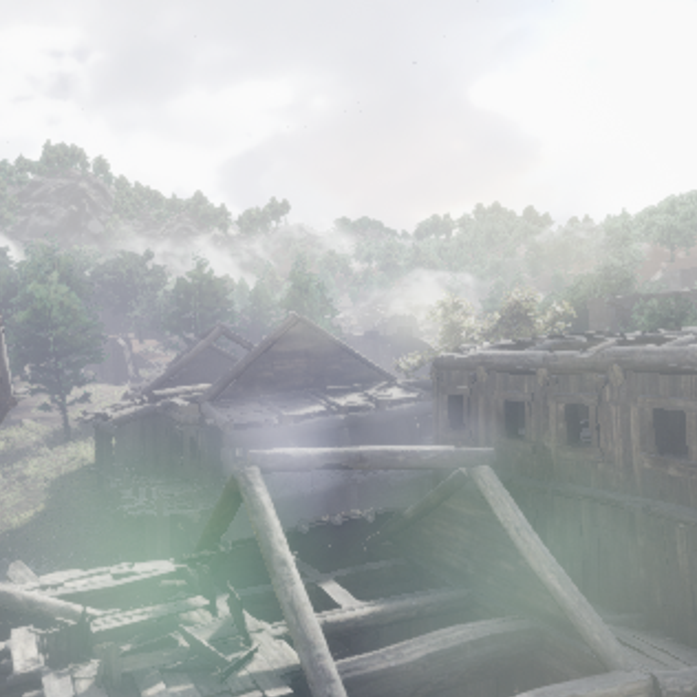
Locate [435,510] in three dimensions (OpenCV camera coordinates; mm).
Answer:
(1966, 3680, 15611)

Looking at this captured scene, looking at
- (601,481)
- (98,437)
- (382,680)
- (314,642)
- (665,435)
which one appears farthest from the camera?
(98,437)

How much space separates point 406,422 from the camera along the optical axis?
3032 centimetres

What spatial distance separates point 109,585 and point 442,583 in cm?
739

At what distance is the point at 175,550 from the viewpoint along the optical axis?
2671 centimetres

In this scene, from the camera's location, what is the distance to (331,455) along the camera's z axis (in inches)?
521

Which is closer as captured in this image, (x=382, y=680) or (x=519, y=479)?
(x=382, y=680)

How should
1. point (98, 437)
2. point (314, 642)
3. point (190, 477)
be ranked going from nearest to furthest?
point (314, 642) → point (190, 477) → point (98, 437)

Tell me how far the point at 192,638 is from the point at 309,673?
2.38 metres

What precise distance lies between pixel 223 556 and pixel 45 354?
29930mm

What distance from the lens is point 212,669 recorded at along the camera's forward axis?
10.9 m

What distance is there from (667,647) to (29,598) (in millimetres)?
11987

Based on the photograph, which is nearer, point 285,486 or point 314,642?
point 314,642

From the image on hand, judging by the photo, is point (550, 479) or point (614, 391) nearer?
point (614, 391)

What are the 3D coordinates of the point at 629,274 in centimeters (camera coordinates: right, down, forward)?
(2094, -528, 5216)

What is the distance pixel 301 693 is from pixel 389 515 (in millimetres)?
6482

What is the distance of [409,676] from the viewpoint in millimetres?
11069

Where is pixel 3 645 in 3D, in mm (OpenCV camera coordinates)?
(-6206, 5399, 12688)

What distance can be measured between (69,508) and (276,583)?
2259cm

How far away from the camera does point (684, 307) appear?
114 ft

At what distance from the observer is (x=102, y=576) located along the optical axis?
16.5 m

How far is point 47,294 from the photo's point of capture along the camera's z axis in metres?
40.5

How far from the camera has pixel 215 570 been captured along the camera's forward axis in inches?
621
